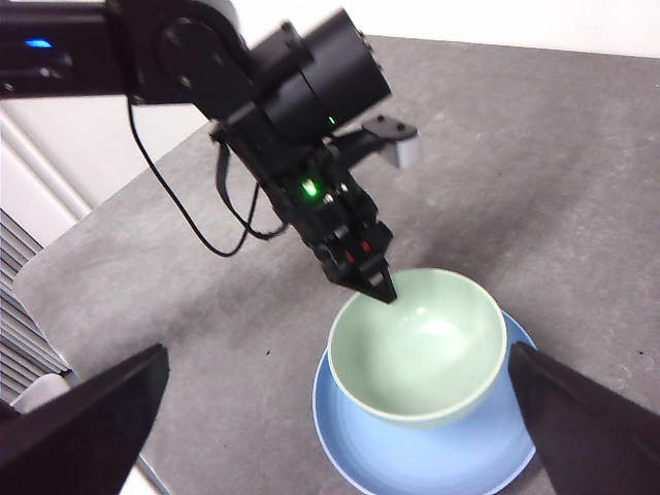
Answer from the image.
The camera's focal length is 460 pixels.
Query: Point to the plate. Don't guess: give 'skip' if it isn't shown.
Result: [340, 437]
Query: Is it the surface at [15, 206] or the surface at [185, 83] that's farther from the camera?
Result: the surface at [15, 206]
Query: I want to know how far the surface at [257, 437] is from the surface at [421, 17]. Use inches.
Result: 29.6 inches
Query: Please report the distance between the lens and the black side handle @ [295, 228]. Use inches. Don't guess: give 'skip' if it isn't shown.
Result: skip
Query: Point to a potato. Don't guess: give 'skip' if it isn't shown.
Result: skip
